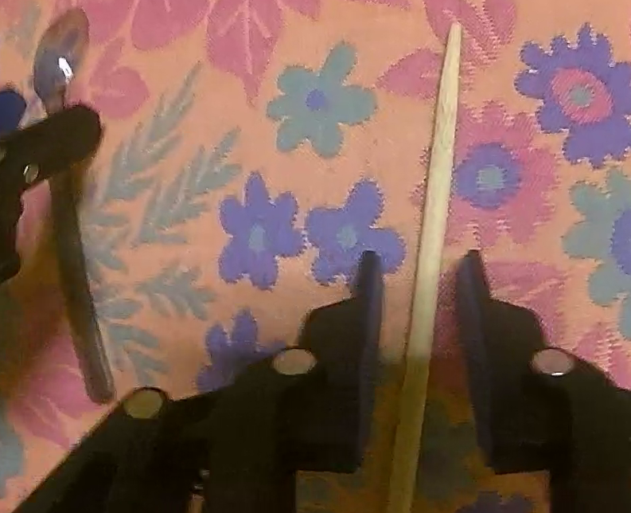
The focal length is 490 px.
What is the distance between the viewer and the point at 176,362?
148 millimetres

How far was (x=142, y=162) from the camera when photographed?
0.163 meters

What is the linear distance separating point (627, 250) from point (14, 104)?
9.48 inches

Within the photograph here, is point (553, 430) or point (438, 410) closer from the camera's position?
point (553, 430)

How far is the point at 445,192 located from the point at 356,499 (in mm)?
91

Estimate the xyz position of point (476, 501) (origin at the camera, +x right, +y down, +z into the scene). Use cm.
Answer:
(3.9, 7.0, 11.8)

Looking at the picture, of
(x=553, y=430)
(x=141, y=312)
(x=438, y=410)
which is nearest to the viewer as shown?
(x=553, y=430)

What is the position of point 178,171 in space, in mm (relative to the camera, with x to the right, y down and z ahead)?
(-46, -26, 158)

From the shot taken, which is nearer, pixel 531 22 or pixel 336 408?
pixel 336 408

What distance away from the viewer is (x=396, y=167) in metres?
0.137

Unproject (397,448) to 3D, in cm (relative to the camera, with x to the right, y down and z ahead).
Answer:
(1.9, 5.3, 12.5)

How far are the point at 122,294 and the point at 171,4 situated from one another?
4.42 inches

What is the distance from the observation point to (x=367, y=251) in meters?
0.134

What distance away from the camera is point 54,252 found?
170 millimetres

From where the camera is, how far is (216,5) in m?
0.166

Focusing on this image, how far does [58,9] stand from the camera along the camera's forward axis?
0.196 meters

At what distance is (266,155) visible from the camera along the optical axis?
0.490 feet

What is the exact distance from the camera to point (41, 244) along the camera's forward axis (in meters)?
0.172

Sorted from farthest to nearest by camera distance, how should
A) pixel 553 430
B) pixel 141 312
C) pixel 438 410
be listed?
pixel 141 312 → pixel 438 410 → pixel 553 430

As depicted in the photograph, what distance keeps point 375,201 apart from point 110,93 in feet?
0.377

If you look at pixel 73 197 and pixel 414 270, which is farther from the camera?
pixel 73 197

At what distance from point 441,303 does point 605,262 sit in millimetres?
47

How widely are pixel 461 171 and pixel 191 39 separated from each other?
11.1 centimetres
